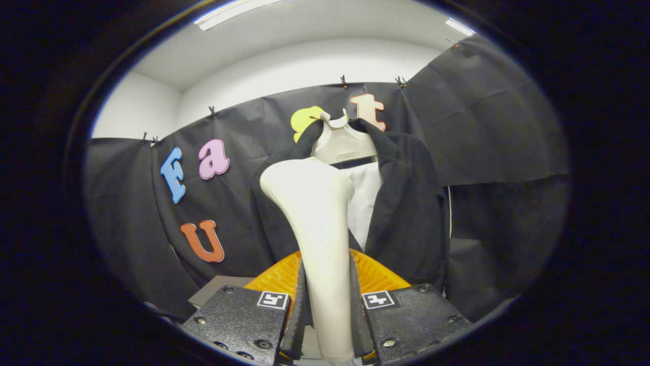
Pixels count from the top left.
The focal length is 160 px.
The real-world distance between the point at (316, 136) and the dark jacket near (406, 213) is approximately 26.1 cm.
The straight-line distance between the point at (380, 131) and the point at (350, 171) is 12.8 cm.
The direct distance between the point at (237, 216) and the point at (203, 217) works out to 23.7 cm.
The distance from the point at (407, 251) to the point at (246, 127) is 88.7 cm.
For the point at (237, 216) versus the dark jacket near (406, 213), closer to the camera is the dark jacket near (406, 213).
